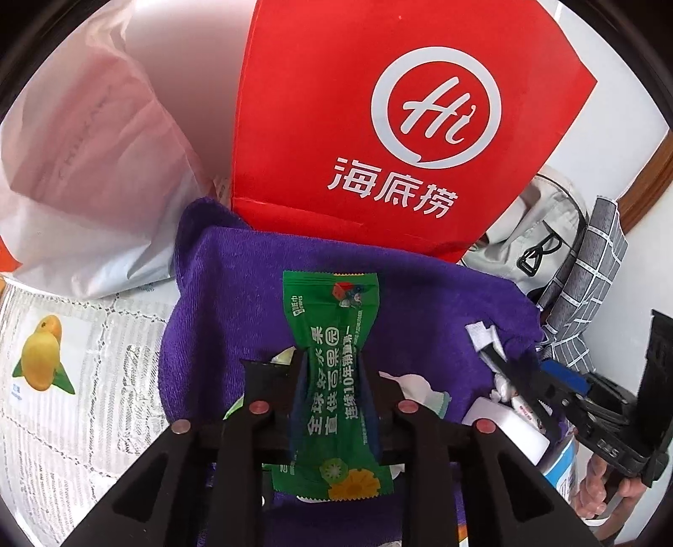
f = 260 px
1. i need the depth for pixel <509, 224>
Tell me briefly.
Looking through the camera, pixel <509, 224> is about 227 millimeters away.
2. I need to know if pixel <120, 254> is closer than 80 millimeters to the camera. (yes/no)
No.
3. Range to pixel <487, 323>? Answer in a sentence.
The estimated depth of pixel <487, 323> from the camera is 249 millimeters.
4. What's the range from the camera to pixel <200, 201>? Answer in a sentence.
The distance between the camera and pixel <200, 201> comes out to 156 millimeters.
5. Can you tell how far pixel <355, 134> is from the camera? Answer in a sentence.
From the viewpoint of this photo, pixel <355, 134> is 130 millimeters away.
